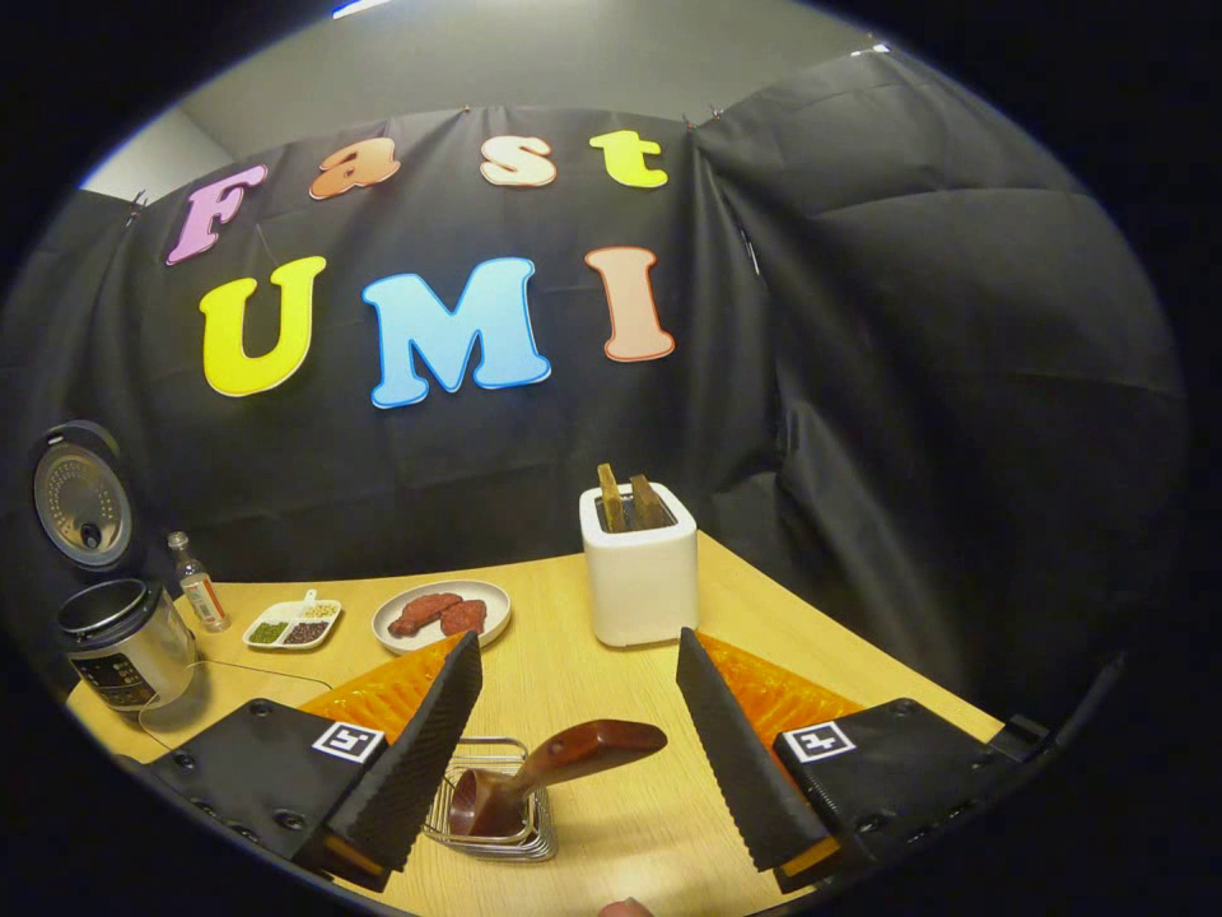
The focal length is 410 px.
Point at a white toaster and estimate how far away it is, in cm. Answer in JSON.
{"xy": [639, 576], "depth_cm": 40.5}
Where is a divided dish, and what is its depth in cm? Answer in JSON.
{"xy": [293, 624], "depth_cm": 49.1}
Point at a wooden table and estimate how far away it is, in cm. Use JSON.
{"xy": [578, 662], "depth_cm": 42.1}
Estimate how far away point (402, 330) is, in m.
0.756
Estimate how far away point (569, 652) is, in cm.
44.4
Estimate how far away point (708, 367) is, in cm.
94.1
